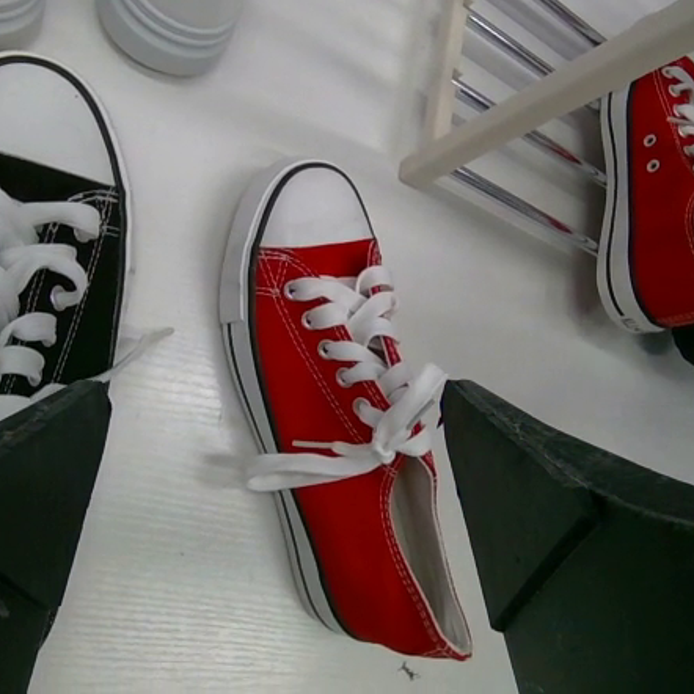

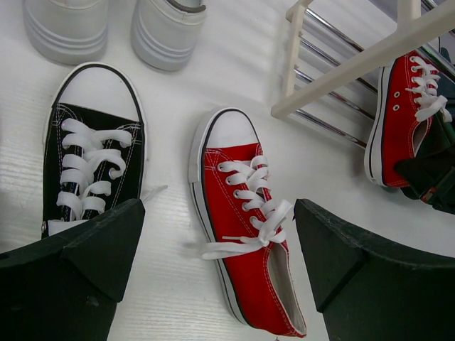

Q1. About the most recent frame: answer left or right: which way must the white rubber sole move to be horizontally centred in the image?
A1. right

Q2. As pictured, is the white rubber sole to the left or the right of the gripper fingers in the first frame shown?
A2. left

